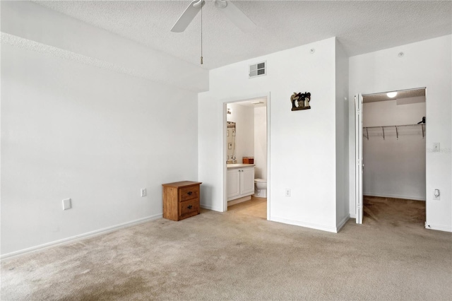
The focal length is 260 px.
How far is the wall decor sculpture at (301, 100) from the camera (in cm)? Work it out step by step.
Opposite edges: (290, 99), (310, 99)
Real size ≈ 30.3 cm
Size in the image = 310 − 290 = 20 px
Depth = focal length × real size / size in the image = 260 × 30.3 / 20 = 393.9 cm
